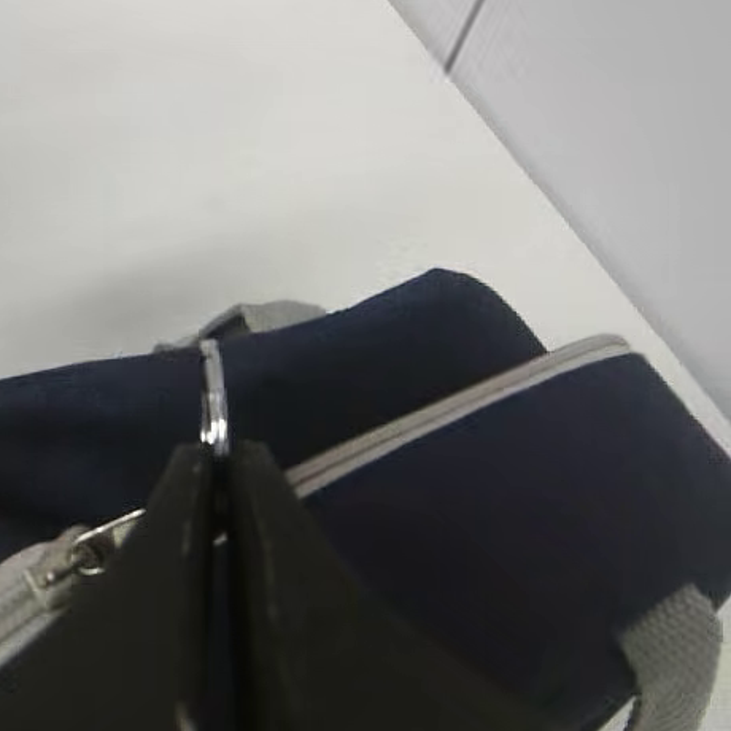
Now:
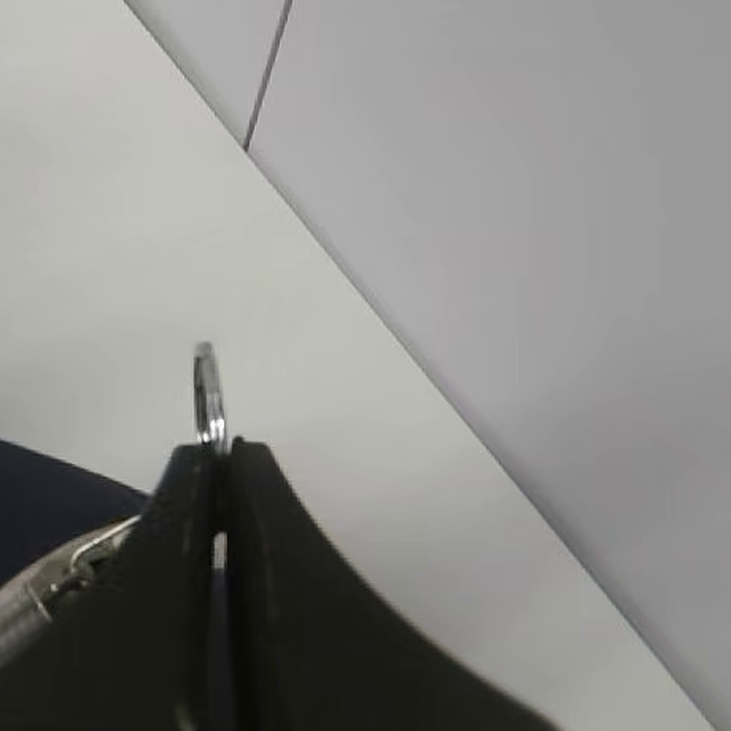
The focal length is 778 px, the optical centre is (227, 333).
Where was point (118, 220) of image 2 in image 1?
[323, 142]
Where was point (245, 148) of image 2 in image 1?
[446, 71]
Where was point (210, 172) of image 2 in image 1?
[413, 97]
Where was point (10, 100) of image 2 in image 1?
[218, 23]
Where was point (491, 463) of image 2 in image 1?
[703, 400]
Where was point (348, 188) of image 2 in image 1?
[567, 114]
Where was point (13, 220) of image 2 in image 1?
[224, 138]
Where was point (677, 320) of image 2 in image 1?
out of view
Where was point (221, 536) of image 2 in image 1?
on the gripper
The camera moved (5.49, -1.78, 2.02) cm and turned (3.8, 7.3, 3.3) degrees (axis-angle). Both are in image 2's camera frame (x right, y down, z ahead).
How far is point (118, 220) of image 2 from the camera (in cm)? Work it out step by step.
Match in image 1: (323, 142)
Lens distortion: small
Without the rotation = (323, 142) rotated by (-3.8, -7.3, -3.3) degrees = (213, 195)
Disparity in x = 213 - 118 = 95 px
Pixels from centre = 213 - 227 = -14 px
Depth = (focal length × move right - pixels from centre × move ahead) / disparity = (778 × 5.49 - (-14) × 2.02) / 95 = (4271.22 - (-28.28)) / 95 = 4299.5 / 95 = 45.3 cm
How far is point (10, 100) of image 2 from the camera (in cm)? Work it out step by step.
Match in image 1: (218, 23)
Lens distortion: small
Without the rotation = (218, 23) rotated by (-3.8, -7.3, -3.3) degrees = (103, 82)
Disparity in x = 103 - 10 = 93 px
Pixels from centre = 103 - 227 = -124 px
Depth = (focal length × move right - pixels from centre × move ahead) / disparity = (778 × 5.49 - (-124) × 2.02) / 93 = (4271.22 - (-250.48)) / 93 = 4521.7 / 93 = 48.6 cm
